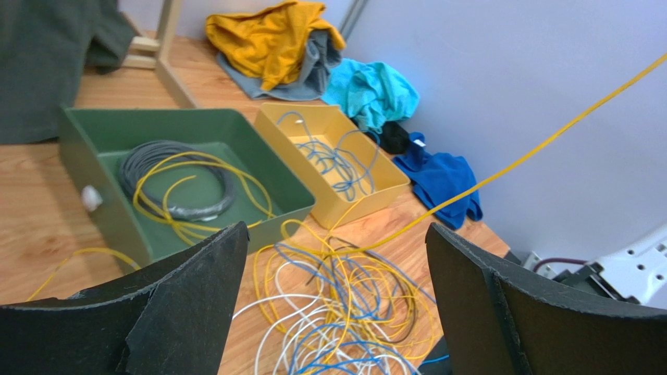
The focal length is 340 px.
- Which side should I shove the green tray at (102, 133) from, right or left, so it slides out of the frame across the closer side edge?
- right
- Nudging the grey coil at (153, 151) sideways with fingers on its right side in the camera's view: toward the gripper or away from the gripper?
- away from the gripper
